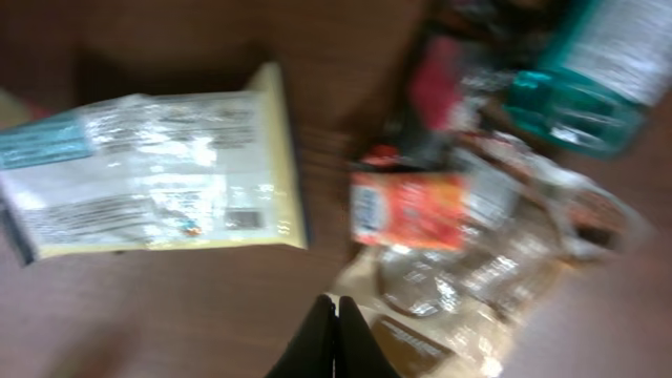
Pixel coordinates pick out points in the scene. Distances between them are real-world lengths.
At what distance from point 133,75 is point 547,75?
0.939ft

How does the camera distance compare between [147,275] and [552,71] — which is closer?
[552,71]

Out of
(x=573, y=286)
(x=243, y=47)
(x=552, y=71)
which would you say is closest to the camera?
(x=552, y=71)

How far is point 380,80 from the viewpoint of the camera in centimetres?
24.6

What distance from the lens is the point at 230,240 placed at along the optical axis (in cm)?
25.4

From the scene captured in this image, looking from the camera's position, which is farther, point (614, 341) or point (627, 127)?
point (614, 341)

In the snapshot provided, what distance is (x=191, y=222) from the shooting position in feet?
0.814

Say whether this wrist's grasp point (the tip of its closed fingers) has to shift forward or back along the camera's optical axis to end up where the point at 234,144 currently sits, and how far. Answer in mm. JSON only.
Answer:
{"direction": "forward", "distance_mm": 127}

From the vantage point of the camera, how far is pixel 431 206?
8.86 inches

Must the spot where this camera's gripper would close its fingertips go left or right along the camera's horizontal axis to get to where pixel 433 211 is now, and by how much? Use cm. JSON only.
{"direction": "right", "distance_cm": 6.6}

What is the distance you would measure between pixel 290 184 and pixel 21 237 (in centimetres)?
20.3

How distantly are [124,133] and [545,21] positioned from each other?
291 millimetres

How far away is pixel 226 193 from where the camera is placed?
0.236 metres

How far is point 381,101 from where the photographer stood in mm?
250

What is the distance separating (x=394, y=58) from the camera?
0.241 metres

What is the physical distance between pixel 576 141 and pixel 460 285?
0.421ft

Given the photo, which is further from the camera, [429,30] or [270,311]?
[270,311]

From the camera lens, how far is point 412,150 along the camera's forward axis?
0.224m

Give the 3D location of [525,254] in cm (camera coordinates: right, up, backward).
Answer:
(14.0, -4.8, -24.6)

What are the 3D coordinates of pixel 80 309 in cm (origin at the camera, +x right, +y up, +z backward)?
(-23.8, -11.4, -31.8)

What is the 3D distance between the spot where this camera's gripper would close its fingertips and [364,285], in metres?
0.198

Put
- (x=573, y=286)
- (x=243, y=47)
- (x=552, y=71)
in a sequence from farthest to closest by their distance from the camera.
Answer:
1. (x=573, y=286)
2. (x=243, y=47)
3. (x=552, y=71)

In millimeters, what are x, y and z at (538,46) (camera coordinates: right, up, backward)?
(135, 93, -223)

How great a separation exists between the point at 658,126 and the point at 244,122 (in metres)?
0.299

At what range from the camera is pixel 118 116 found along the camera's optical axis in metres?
0.220

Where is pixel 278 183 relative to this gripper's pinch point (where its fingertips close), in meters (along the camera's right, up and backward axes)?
(-0.037, 0.038, -0.140)

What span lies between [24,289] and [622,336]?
55.0 cm
